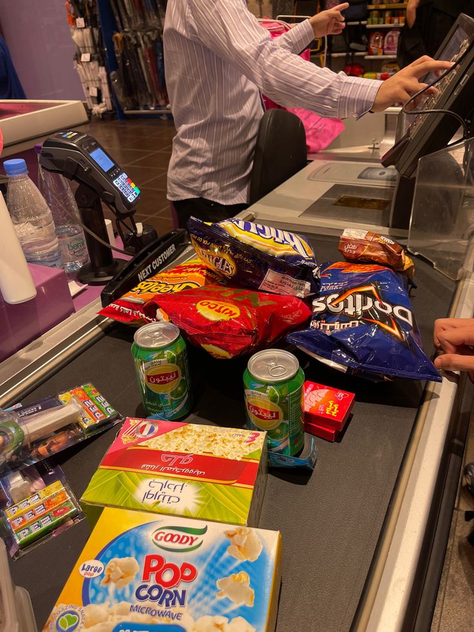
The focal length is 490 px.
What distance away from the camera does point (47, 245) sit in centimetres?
130

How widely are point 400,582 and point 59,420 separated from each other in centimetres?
56

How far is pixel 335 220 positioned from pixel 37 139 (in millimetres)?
1086

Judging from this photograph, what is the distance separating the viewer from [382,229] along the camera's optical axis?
5.06 feet

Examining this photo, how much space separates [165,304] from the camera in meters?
0.92

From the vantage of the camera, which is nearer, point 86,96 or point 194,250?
point 194,250

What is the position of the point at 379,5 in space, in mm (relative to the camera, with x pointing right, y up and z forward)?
(1504, 3273, 5180)

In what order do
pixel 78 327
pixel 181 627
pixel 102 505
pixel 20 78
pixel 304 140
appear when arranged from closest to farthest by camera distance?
1. pixel 181 627
2. pixel 102 505
3. pixel 78 327
4. pixel 304 140
5. pixel 20 78

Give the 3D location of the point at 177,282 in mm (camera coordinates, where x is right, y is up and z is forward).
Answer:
(-130, 73, 1073)

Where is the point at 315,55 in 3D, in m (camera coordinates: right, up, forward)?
(0.83, 2.75, 5.18)

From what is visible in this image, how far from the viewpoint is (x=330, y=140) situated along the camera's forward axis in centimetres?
255

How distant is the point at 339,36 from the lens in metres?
5.53

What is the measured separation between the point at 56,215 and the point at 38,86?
6587 millimetres

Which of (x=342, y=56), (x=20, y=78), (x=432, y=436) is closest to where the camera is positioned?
(x=432, y=436)

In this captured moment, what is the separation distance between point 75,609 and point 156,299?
0.56 metres

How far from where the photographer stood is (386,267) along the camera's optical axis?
1.13m

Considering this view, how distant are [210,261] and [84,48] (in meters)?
7.13

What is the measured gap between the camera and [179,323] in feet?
2.83

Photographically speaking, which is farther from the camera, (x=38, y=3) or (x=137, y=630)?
(x=38, y=3)

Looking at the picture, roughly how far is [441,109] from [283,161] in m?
0.89

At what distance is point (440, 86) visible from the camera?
136 cm

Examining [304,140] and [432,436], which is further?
[304,140]

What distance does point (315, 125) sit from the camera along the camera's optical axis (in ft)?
8.28
